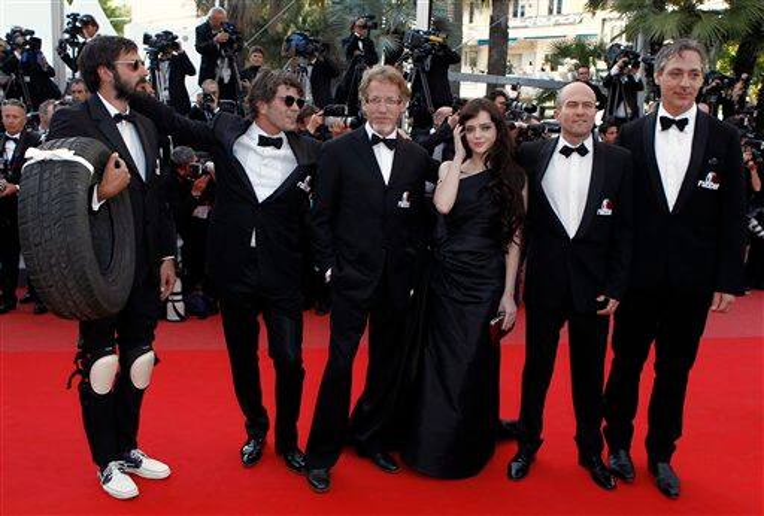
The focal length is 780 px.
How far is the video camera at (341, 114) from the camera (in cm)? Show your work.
Opposite edges: (323, 113), (363, 118)
Physical size ~ 39.9 cm
Apparent size = sqrt((363 - 323)**2 + (118 - 113)**2) = 40 px
Distance = focal length * physical size / apparent size = 780 * 39.9 / 40 = 778.0 cm
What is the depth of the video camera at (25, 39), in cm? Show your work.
Opposite edges: (5, 39), (41, 39)
Physical size ~ 38.4 cm
Apparent size = 41 - 5 = 36 px
Distance = focal length * physical size / apparent size = 780 * 38.4 / 36 = 832.0 cm
